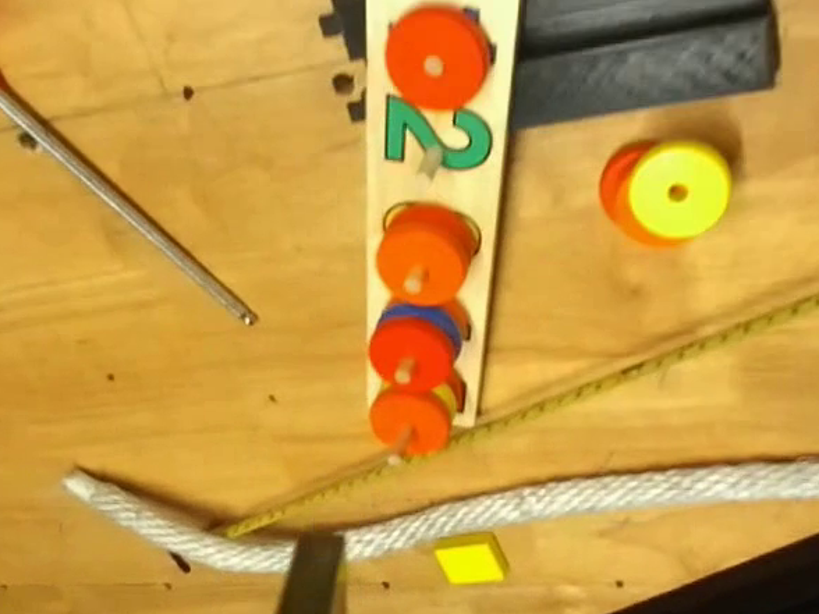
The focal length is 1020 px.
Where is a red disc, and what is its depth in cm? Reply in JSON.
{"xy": [412, 351], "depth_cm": 42.5}
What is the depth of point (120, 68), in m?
0.431
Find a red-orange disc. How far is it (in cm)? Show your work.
Position in the image: (439, 59)
Edge pixels: (385, 57), (490, 57)
Span in pixels = 490 − 385 = 105 px
Actual span ≈ 3.8 cm
Distance from the camera = focal length × actual span ÷ span in pixels = 1020 × 3.8 ÷ 105 = 36.9 cm
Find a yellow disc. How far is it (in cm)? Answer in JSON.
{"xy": [677, 190], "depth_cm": 38.1}
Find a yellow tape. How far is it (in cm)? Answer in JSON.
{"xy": [734, 333], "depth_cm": 42.8}
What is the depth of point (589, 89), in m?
0.375
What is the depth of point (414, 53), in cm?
35.7
